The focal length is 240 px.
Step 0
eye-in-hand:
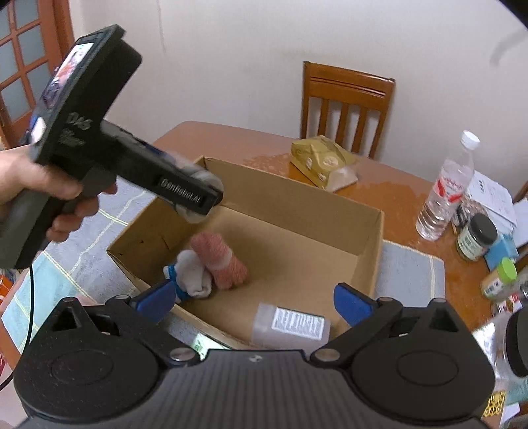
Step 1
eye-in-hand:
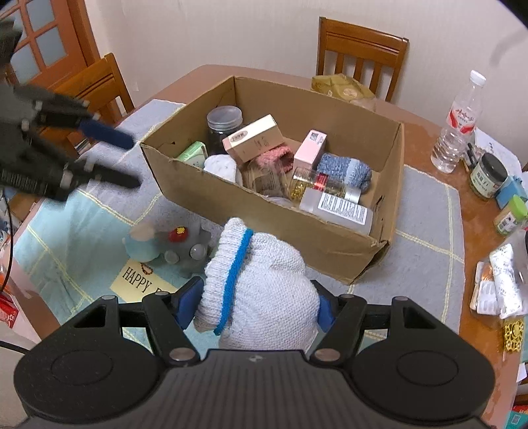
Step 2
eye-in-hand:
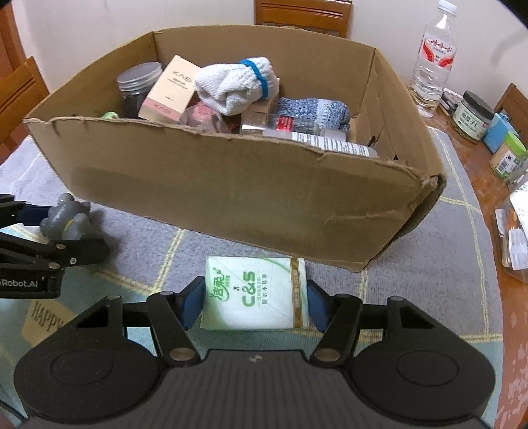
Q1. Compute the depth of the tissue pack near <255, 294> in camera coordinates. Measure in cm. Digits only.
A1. 13.1

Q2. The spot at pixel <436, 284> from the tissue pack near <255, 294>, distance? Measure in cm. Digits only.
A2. 15.9

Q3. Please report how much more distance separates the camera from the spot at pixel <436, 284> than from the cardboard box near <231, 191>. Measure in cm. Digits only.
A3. 3.2

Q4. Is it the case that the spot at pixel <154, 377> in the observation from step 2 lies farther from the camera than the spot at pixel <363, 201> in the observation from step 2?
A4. no

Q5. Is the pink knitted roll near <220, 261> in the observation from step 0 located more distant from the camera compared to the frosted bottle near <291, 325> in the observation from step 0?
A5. yes

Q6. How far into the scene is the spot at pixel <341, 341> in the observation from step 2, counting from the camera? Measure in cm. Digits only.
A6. 6.3

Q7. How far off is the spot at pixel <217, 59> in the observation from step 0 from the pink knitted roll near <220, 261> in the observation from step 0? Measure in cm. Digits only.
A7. 107.7

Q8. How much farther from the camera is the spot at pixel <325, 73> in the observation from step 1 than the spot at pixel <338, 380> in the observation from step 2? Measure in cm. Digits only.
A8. 84.6

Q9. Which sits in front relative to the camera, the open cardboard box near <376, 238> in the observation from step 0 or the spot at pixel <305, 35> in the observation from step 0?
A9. open cardboard box near <376, 238> in the observation from step 0

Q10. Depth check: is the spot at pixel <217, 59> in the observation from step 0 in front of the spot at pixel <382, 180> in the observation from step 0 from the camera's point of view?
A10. no

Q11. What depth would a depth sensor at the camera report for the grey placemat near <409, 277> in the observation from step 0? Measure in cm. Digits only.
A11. 32.9

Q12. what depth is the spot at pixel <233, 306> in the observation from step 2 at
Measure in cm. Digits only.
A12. 12.7

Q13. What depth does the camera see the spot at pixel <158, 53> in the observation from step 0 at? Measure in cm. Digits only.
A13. 100.9

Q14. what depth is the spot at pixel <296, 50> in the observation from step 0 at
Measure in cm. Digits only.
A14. 80.7

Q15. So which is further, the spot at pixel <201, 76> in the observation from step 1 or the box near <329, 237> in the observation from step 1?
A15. spot at pixel <201, 76> in the observation from step 1

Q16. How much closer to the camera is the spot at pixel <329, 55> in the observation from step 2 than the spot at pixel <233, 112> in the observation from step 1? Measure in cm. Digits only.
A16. 11.2

